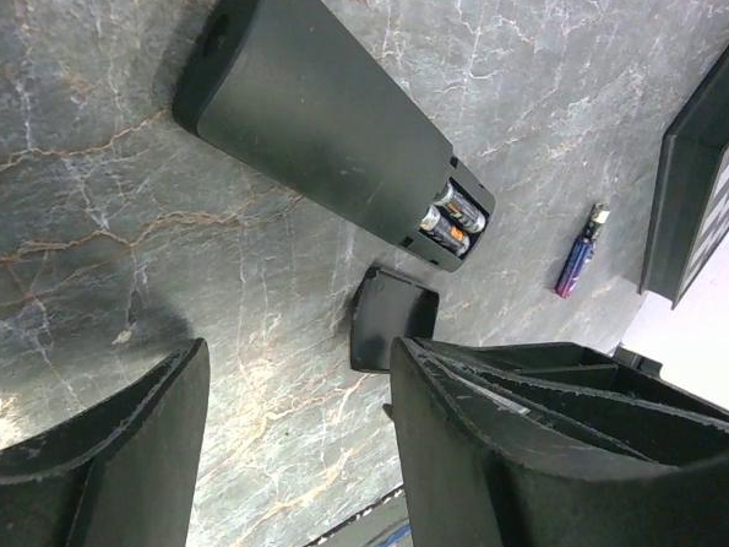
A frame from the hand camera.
### fingers to the remote control how far
2.4 in

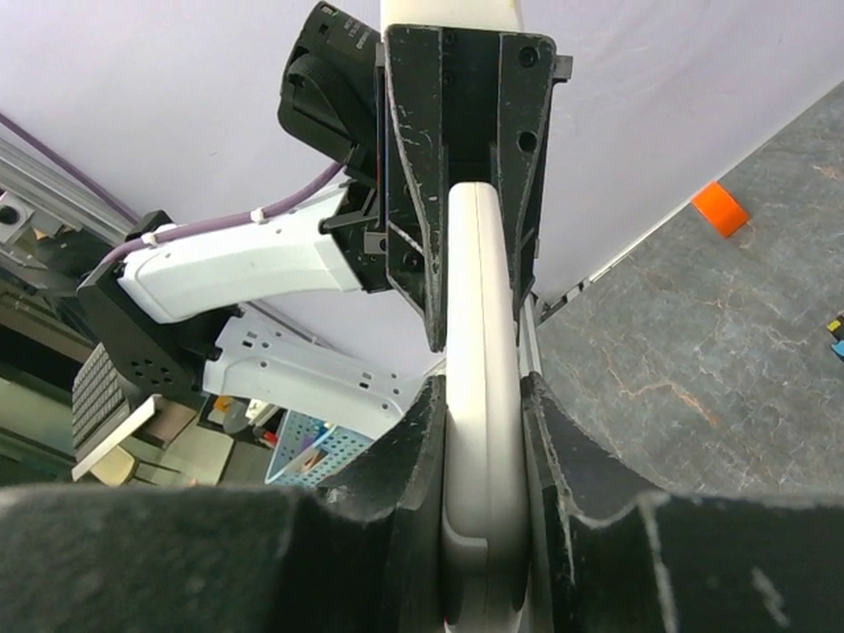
### fingers to the white remote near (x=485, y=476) how far
1.9 in

